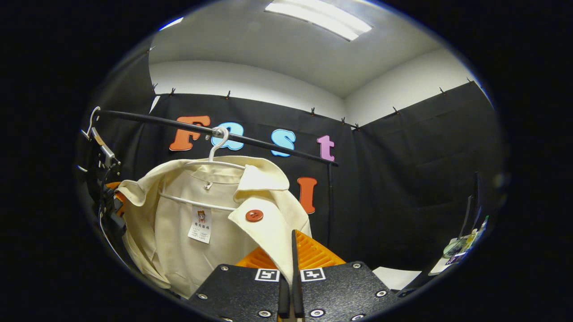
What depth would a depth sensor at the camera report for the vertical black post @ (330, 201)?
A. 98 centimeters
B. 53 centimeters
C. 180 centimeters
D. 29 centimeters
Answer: B. 53 centimeters
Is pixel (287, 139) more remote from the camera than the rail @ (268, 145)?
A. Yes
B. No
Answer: A. Yes
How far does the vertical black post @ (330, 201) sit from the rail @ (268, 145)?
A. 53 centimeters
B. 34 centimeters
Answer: B. 34 centimeters
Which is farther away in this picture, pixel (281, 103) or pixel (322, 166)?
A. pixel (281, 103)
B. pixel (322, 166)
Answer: A. pixel (281, 103)
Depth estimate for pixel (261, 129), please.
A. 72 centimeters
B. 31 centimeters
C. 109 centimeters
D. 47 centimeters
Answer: C. 109 centimeters
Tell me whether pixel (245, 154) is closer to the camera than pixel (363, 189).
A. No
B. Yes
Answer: B. Yes
